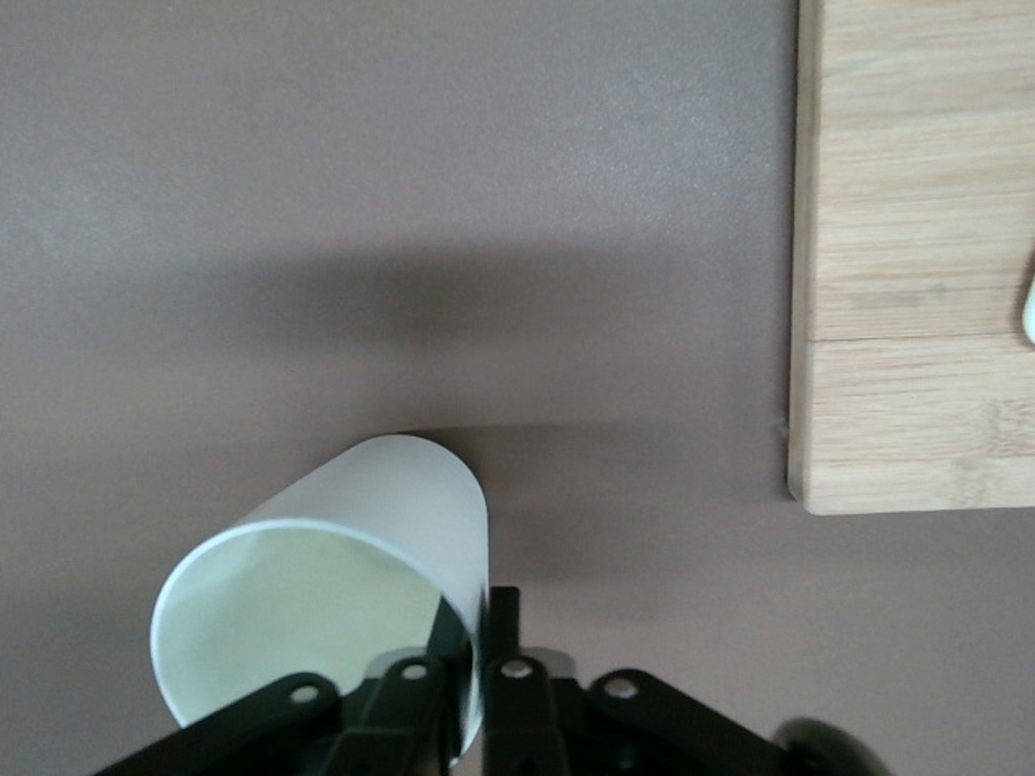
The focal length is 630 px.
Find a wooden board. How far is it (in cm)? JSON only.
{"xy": [914, 243], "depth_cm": 17.0}
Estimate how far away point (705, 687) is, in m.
0.225
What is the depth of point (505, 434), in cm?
20.5
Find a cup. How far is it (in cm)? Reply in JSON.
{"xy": [325, 584], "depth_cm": 19.5}
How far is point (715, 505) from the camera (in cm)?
20.7
